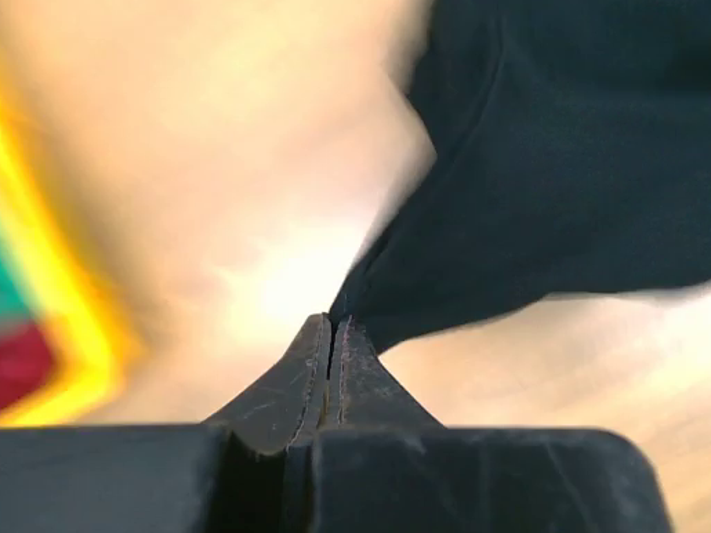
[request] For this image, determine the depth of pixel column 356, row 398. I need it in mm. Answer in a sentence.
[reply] The estimated depth of pixel column 356, row 398 from the camera is 87 millimetres.
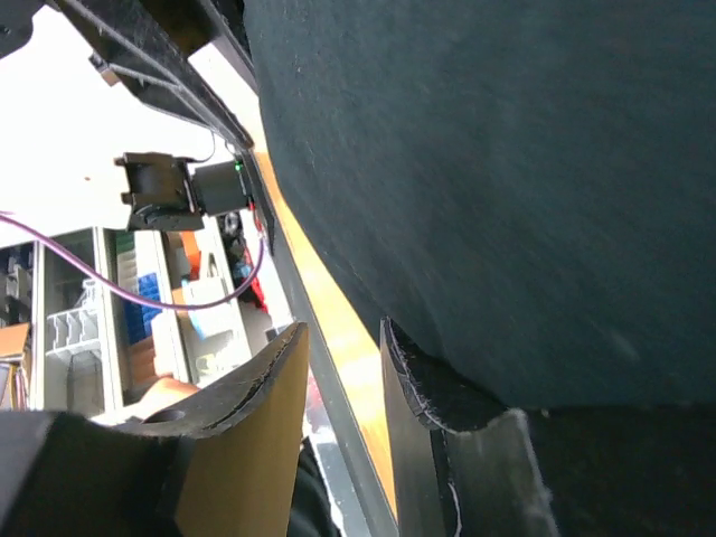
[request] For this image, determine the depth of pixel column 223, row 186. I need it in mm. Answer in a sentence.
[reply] The estimated depth of pixel column 223, row 186 from the camera is 525 millimetres.
